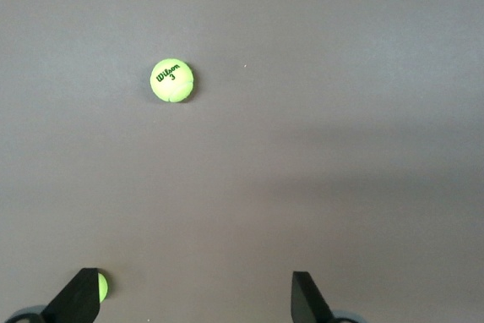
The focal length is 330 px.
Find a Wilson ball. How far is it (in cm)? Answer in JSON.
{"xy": [171, 80], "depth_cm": 50.3}
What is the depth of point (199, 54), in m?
0.552
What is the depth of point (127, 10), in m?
0.541
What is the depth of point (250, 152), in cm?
58.4
